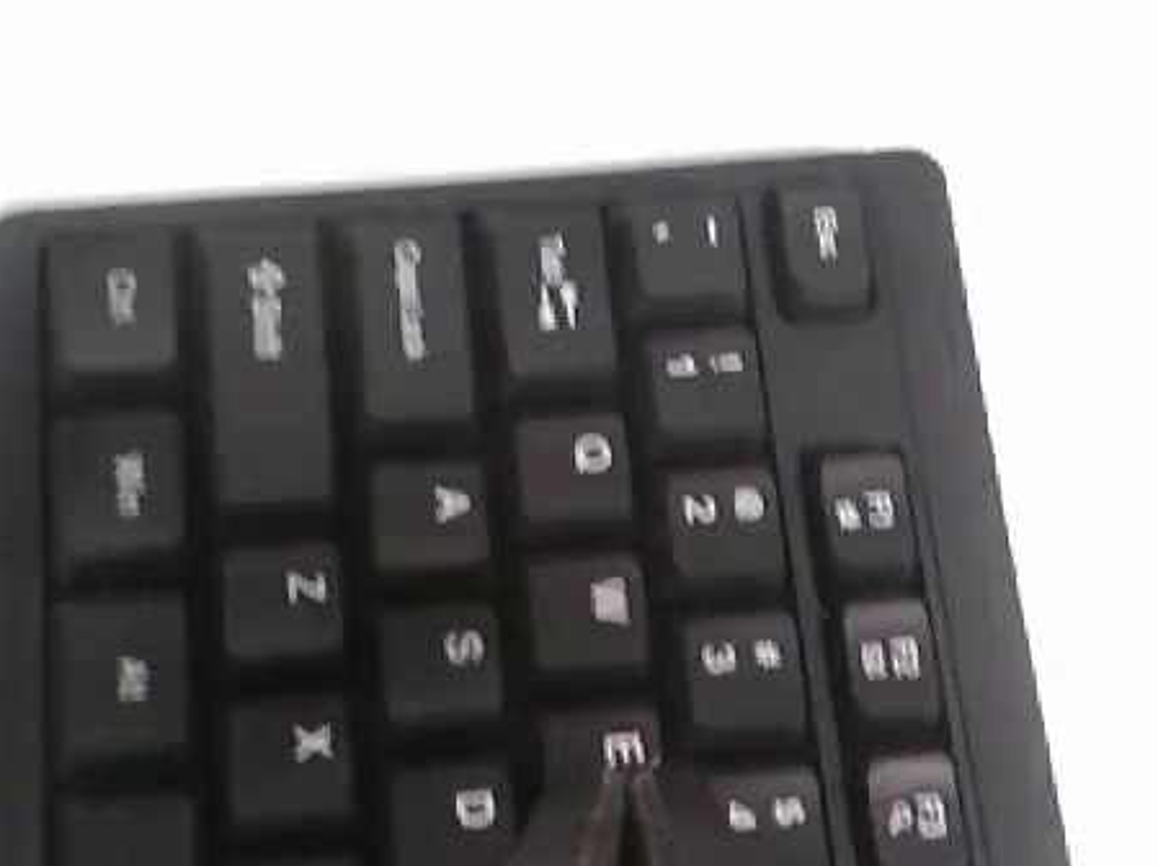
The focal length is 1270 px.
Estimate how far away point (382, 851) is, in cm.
15.1
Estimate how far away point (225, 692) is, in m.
0.155
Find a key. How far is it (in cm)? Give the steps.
Pixel: (114, 465)
Edges: (112, 417), (120, 566)
Size in the image = √((120 − 112)² + (566 − 417)²) = 149 px
Physical size ≈ 1.9 cm
Depth = focal length × physical size / size in the image = 1270 × 1.9 / 149 = 16.2 cm
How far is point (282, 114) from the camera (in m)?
0.190
